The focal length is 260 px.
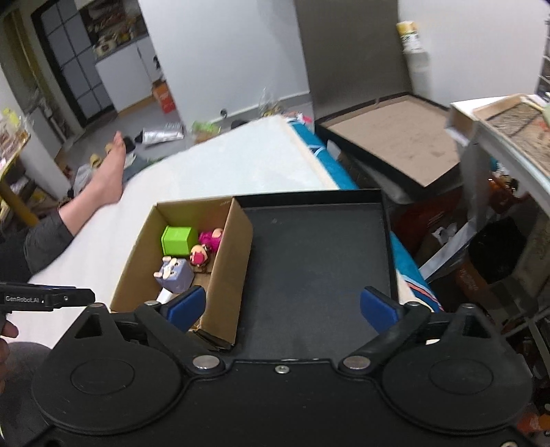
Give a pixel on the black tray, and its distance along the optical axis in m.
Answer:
(316, 261), 0.402 m

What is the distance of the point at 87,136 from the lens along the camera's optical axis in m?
2.30

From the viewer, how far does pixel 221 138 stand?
2.225ft

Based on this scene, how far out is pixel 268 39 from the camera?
1.25 metres

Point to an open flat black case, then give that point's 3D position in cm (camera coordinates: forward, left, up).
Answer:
(395, 144), at (57.8, -28.4, 20.9)

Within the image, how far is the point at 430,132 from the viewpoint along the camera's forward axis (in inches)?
23.45

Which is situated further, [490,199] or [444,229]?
[444,229]

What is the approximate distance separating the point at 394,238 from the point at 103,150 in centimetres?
244.4

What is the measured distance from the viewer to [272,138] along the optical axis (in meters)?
0.62

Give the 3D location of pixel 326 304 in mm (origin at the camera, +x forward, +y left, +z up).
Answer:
(357, -64, -111)

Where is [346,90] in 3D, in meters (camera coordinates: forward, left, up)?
(0.720, -0.206, 0.440)

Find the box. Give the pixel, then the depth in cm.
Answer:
[226,261], 33.2 cm

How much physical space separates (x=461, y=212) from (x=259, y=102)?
133.1 cm

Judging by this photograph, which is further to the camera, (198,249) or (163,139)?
(163,139)

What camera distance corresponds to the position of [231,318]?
0.32m

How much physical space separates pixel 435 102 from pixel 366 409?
2.993 ft

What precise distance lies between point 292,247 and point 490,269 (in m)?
0.58

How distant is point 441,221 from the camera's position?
69.0 centimetres

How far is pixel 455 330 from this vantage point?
2.52 inches

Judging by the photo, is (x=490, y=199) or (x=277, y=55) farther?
(x=277, y=55)
